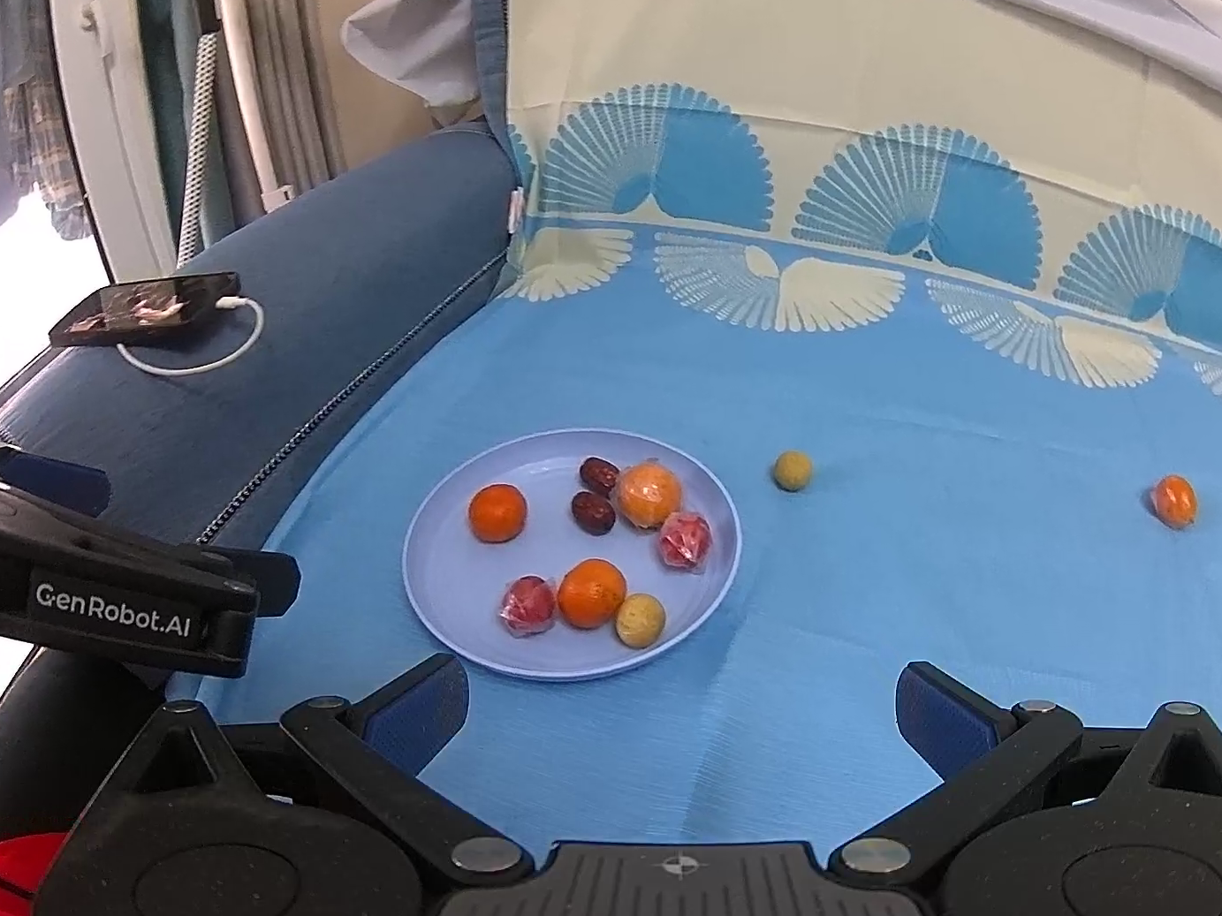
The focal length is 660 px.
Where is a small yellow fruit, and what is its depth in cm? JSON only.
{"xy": [640, 620], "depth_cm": 33.1}
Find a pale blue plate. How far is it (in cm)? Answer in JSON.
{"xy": [442, 586], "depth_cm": 36.4}
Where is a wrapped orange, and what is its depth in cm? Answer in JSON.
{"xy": [1173, 501], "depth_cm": 39.3}
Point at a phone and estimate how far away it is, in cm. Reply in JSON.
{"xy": [145, 306], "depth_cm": 31.8}
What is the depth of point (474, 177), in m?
0.608
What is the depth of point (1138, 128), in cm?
48.8
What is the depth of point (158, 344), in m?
0.310
